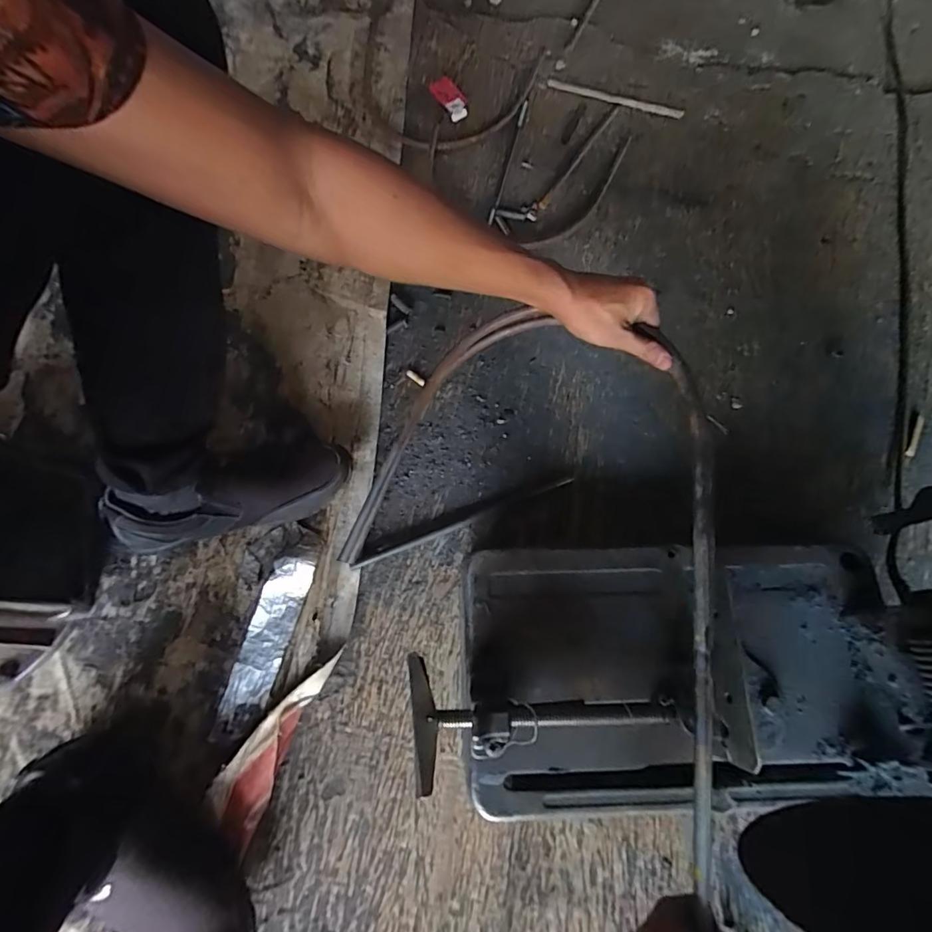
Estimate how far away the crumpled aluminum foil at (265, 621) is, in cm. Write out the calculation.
Edge pixels: (310, 528), (226, 746)
Real size ≈ 26.5 cm
Size in pixels = √((310 - 226)² + (746 - 528)²) = 234 px
Focal length ≈ 490 px
Depth = focal length · real size / size in pixels = 490 · 26.5 / 234 = 55.5 cm
